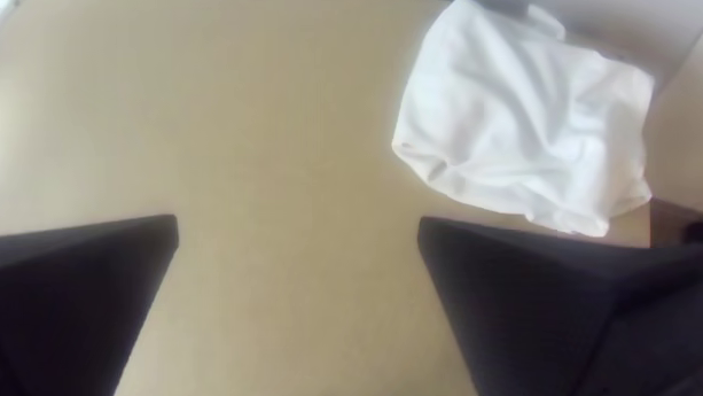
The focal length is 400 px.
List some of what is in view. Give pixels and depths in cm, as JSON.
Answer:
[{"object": "white cloth", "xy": [529, 115], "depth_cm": 37.0}]

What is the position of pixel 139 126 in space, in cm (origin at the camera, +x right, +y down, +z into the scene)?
(-26.8, -8.3, 44.3)

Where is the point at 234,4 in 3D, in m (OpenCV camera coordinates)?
(-0.172, -0.286, 0.516)

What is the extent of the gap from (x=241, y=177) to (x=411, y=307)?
0.730ft

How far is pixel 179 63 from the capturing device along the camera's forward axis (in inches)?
18.80

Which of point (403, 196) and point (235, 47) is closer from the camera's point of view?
point (403, 196)

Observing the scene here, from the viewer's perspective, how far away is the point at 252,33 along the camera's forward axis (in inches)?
19.32

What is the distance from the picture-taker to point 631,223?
14.76 inches

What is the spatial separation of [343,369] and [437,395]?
9.2 centimetres

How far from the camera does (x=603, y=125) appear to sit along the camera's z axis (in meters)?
0.334

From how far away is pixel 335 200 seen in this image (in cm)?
40.4

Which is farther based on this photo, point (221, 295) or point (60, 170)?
point (60, 170)

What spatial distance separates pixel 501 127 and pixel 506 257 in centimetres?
33.3

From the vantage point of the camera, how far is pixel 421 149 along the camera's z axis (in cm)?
39.1

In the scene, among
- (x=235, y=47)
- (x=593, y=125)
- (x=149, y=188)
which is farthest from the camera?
(x=235, y=47)

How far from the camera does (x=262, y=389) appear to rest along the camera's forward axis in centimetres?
33.6

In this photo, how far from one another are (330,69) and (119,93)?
0.296 m

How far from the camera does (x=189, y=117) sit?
44.5 cm
